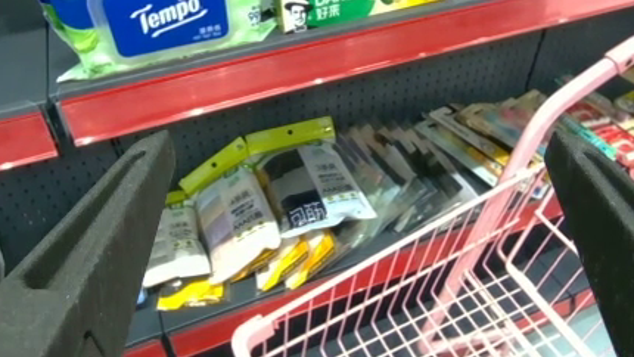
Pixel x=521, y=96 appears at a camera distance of 1.075 m.
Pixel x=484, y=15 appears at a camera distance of 0.535 m.
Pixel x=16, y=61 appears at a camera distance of 0.452 m.
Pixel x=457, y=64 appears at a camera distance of 0.959 m.
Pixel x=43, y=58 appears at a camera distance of 0.457 m.
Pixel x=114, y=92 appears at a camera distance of 0.411 m.
